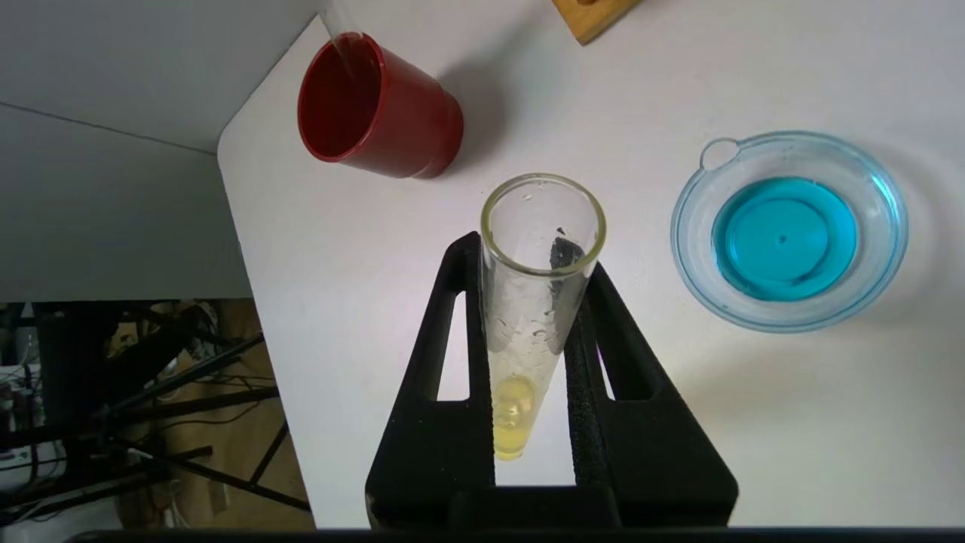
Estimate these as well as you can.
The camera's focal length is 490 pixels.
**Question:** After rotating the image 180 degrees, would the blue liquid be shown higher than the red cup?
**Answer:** yes

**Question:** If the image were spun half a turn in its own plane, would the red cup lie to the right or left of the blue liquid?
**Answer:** right

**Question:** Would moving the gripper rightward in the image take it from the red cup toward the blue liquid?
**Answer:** yes

